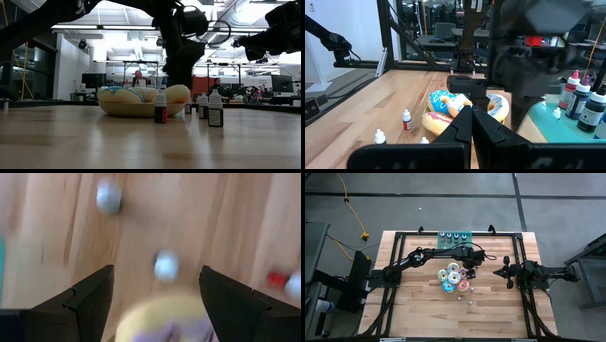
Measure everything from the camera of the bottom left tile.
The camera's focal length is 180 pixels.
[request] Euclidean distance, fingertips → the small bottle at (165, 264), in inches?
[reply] 0.7 inches.
